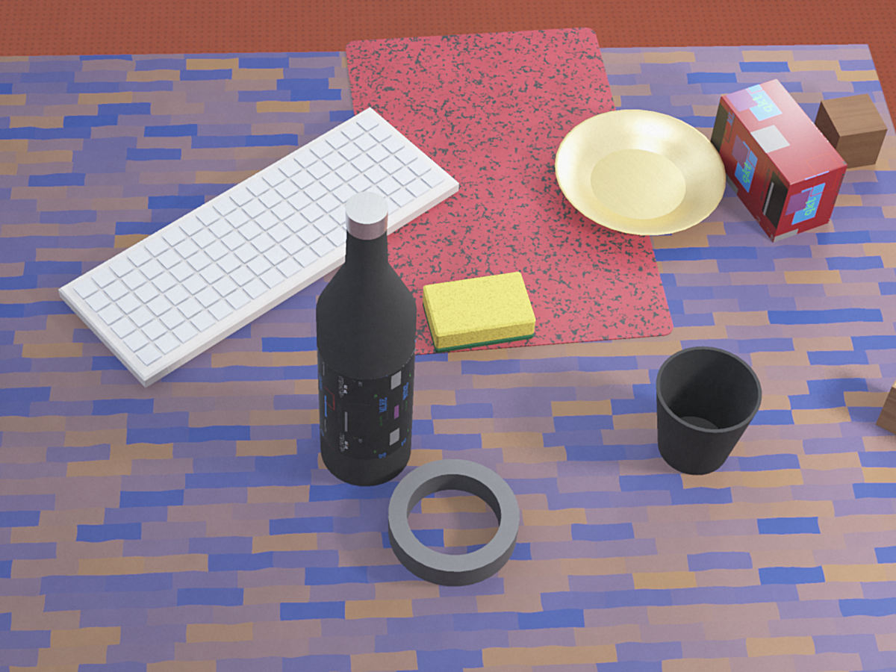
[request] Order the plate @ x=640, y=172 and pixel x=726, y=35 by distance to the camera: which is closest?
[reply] the plate @ x=640, y=172
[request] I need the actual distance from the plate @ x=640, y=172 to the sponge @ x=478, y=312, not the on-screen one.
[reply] 0.25 m
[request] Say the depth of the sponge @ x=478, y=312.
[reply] 1.46 m
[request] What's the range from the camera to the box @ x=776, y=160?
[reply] 1.52 m
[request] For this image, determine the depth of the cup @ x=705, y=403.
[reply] 1.42 m
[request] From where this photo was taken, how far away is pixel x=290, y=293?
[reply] 1.49 m
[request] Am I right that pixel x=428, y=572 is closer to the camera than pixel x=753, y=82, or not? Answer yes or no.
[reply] yes
